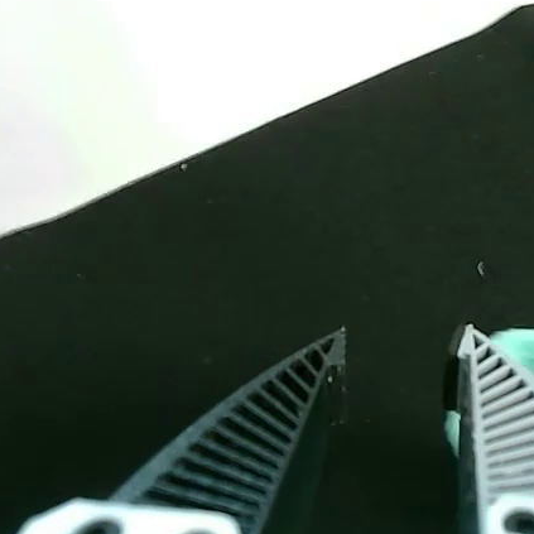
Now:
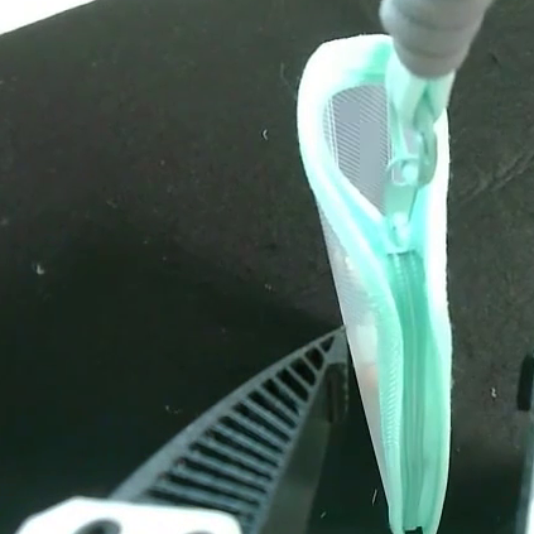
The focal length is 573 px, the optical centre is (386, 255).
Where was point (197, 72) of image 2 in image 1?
[406, 192]
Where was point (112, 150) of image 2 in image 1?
[315, 285]
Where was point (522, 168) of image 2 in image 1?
out of view
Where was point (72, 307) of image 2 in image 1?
hidden
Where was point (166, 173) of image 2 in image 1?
[370, 315]
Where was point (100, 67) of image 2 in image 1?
[304, 186]
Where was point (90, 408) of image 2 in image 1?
out of view
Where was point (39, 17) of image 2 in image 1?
[244, 127]
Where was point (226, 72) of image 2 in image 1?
[438, 192]
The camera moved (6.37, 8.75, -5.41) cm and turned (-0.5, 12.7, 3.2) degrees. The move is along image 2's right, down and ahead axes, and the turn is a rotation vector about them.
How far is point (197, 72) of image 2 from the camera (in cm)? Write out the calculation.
In image 1: (406, 192)
Lens distortion: small
Without the rotation = (406, 192) rotated by (0.5, -12.7, -3.2) degrees = (274, 188)
Shift in y = 188 - 72 = 116 px
Pixels from centre = 188 - 255 = -67 px
Depth = (focal length * move down - pixels from centre * move ahead) / shift = (573 * 8.75 - (-67) * (-5.41)) / 116 = (5013.75 - 362.47) / 116 = 4651.28 / 116 = 40.1 cm
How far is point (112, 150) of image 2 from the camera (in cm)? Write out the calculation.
In image 1: (315, 285)
Lens distortion: small
Without the rotation = (315, 285) rotated by (0.5, -12.7, -3.2) degrees = (182, 289)
Shift in y = 289 - 150 = 139 px
Pixels from centre = 289 - 255 = 34 px
Depth = (focal length * move down - pixels from centre * move ahead) / shift = (573 * 8.75 - 34 * (-5.41)) / 139 = (5013.75 - (-183.94)) / 139 = 5197.69 / 139 = 37.4 cm
